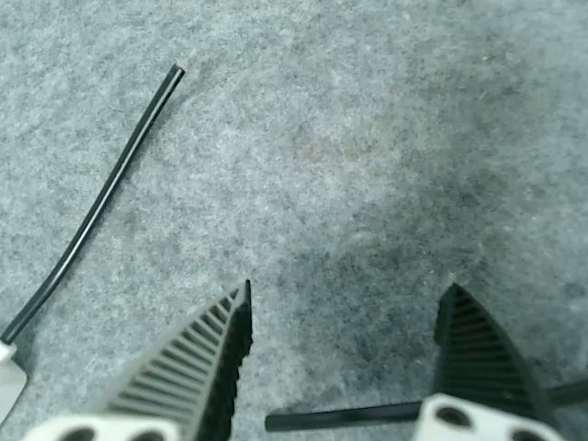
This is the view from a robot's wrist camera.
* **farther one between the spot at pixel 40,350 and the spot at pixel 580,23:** the spot at pixel 40,350
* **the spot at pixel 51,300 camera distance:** 19.2 cm
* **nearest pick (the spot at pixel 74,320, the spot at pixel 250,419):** the spot at pixel 250,419
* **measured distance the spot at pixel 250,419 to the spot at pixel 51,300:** 10.7 cm
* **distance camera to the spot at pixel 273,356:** 16.4 cm
